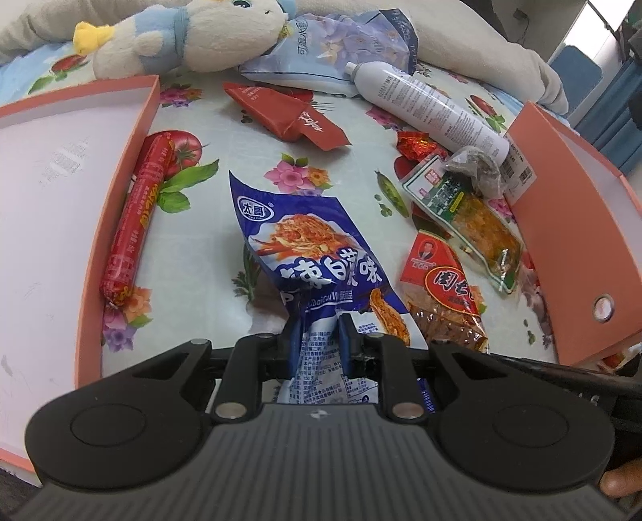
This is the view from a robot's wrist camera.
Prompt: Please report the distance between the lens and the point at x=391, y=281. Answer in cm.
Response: 22

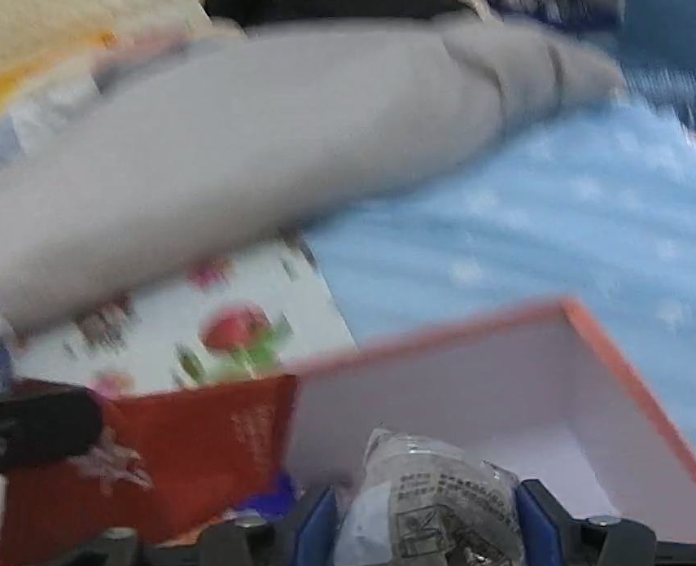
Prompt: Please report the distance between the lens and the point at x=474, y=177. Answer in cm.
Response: 73

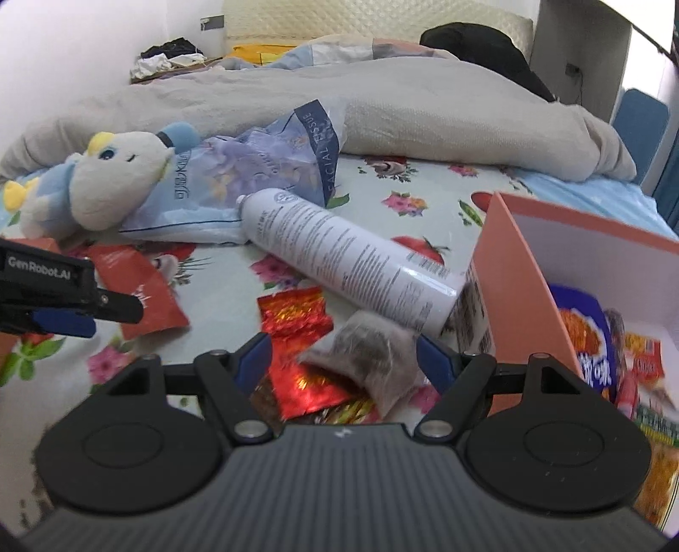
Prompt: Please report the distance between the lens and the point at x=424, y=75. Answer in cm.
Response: 61

